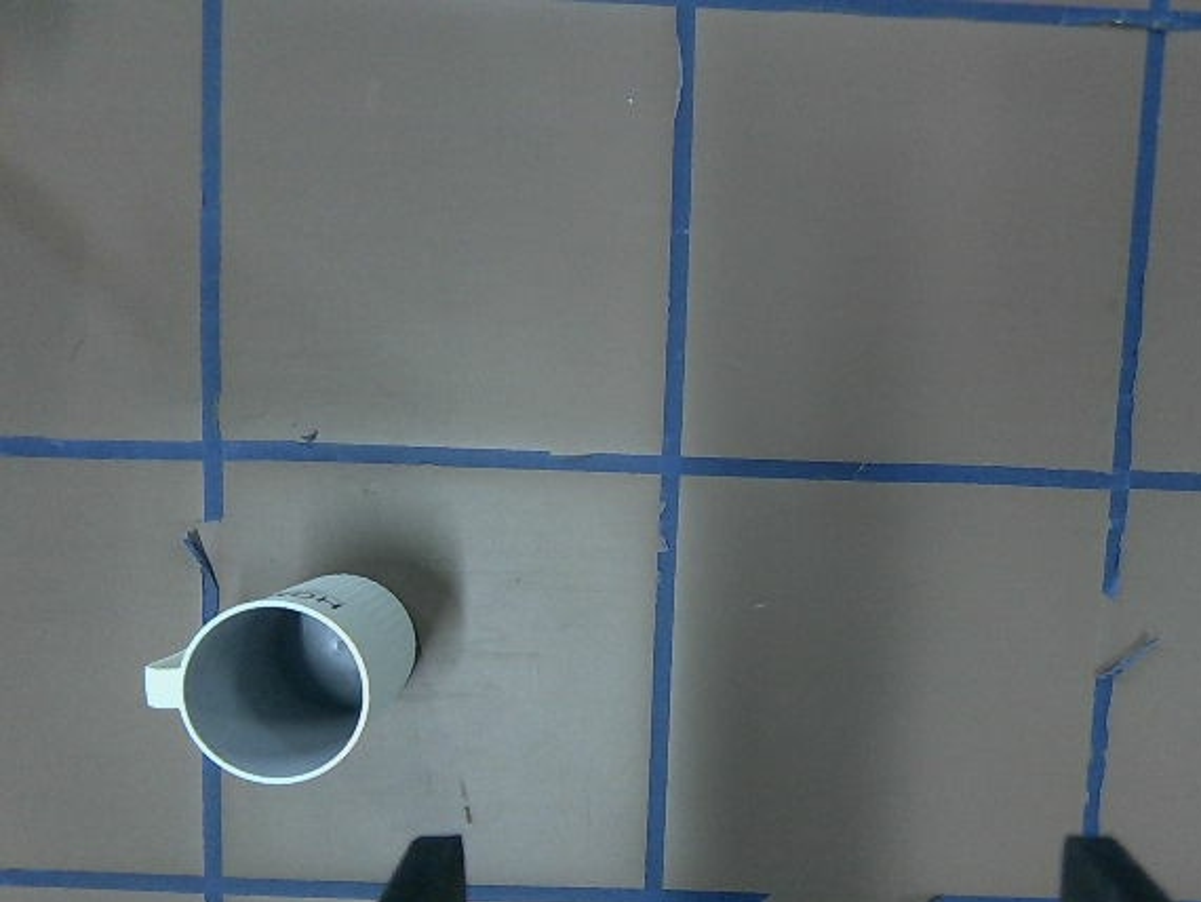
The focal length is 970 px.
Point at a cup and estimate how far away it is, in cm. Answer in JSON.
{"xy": [279, 683], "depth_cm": 51.3}
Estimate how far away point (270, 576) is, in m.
0.523
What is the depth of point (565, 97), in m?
0.501
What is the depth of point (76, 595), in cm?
52.2
